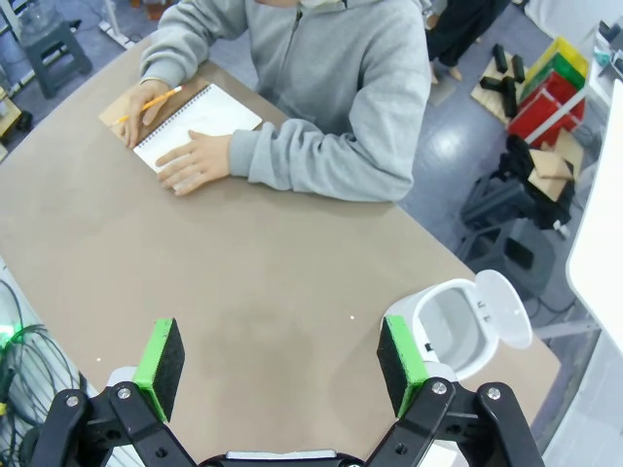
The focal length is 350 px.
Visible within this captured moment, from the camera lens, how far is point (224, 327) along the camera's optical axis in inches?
20.89

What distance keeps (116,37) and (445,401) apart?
229.5cm

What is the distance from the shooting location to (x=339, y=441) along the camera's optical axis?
50.2 centimetres

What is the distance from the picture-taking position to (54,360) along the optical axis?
0.576 metres

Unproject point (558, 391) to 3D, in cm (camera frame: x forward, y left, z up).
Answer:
(146.8, -134.3, -81.7)

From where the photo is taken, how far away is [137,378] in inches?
4.02

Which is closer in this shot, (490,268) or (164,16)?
(164,16)

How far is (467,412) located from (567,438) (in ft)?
6.287

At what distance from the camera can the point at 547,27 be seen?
2.408m

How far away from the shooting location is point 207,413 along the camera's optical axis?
489mm

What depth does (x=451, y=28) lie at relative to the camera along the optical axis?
1467 millimetres

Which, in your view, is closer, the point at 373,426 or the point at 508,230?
the point at 373,426

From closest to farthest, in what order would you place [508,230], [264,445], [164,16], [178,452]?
[178,452] < [264,445] < [164,16] < [508,230]

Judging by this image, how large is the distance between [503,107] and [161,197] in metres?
2.193

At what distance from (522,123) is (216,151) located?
194.3 centimetres

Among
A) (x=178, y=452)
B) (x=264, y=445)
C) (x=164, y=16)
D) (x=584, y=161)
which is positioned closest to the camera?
(x=178, y=452)

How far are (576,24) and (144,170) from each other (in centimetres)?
370.6

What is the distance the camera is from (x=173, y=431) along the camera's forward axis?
18.59 inches

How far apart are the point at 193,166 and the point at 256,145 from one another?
109 mm

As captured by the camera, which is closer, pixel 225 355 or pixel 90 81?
pixel 225 355

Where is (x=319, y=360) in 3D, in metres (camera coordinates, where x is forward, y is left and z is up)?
(0.536, -0.013, -0.187)

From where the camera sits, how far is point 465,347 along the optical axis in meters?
0.515

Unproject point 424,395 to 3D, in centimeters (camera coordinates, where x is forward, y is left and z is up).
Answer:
(9.7, -3.5, -4.7)
